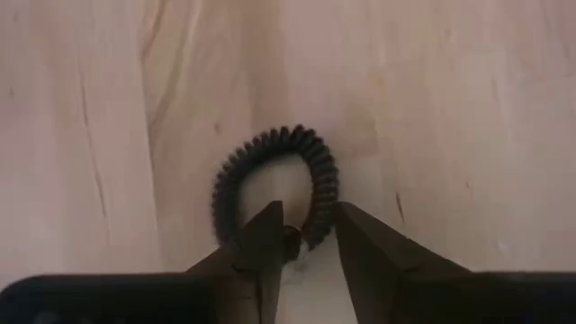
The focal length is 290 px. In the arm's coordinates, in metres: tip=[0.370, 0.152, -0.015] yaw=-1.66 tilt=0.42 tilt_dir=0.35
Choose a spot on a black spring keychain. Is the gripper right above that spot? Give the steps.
Black spring keychain: at (276, 143)
Going straight down, the gripper lands at: (313, 213)
Error right in the image ≈ -0.012 m
Error up in the image ≈ 0.025 m
Image right, in the arm's axes = (cos(yaw), sin(yaw)) = (cos(-1.66), sin(-1.66)) = (-0.089, -0.996)
Image up, in the arm's axes = (-sin(yaw), cos(yaw)) = (0.996, -0.089)
Move = error right × image right + error up × image up = -0.012 × (-0.089, -0.996) + 0.025 × (0.996, -0.089) = (0.026, 0.010) m
New position = tip + move = (0.370, 0.152) + (0.026, 0.010) = (0.396, 0.162) m
Length of the move = √(0.026² + 0.010²) = 0.028 m
Lined up (within 0.02 m)? 0.028 ≥ 0.02, so no
